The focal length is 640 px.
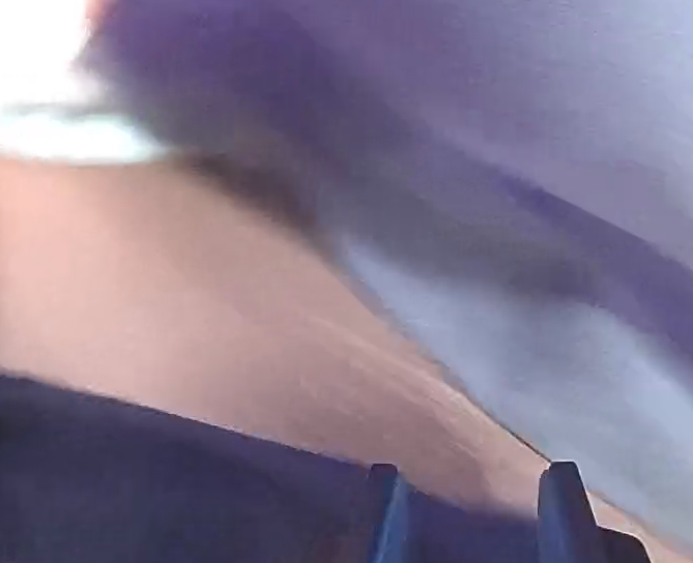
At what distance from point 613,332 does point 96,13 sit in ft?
0.79

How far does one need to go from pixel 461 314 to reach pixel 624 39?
111 mm

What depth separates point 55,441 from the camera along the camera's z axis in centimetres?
17.0

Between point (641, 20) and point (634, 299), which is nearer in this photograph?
point (641, 20)

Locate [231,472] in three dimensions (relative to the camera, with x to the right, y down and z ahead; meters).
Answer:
(-0.032, 0.051, 0.168)

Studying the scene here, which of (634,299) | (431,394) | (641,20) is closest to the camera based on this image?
(641,20)

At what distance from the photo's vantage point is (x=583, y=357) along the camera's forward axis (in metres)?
0.17

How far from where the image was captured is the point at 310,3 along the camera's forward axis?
15.9cm

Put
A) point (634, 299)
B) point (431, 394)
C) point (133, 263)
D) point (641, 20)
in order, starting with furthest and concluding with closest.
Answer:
1. point (133, 263)
2. point (431, 394)
3. point (634, 299)
4. point (641, 20)

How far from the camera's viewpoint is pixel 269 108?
220mm

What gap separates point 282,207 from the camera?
0.23m

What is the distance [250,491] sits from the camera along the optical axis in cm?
16.4

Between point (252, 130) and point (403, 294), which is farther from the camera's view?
point (252, 130)

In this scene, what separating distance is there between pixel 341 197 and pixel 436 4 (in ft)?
0.33

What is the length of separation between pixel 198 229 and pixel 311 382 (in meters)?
0.07

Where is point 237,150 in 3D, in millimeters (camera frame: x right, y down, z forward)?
(-43, -50, 244)

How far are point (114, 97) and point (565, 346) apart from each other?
0.21m

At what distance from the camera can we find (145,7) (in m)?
0.23

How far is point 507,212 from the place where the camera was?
0.18m

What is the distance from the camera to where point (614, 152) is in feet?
0.41

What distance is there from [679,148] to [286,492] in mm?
127

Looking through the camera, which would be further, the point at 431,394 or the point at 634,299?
the point at 431,394

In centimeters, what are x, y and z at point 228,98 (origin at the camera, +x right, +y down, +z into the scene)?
(-4.5, -6.6, 22.9)
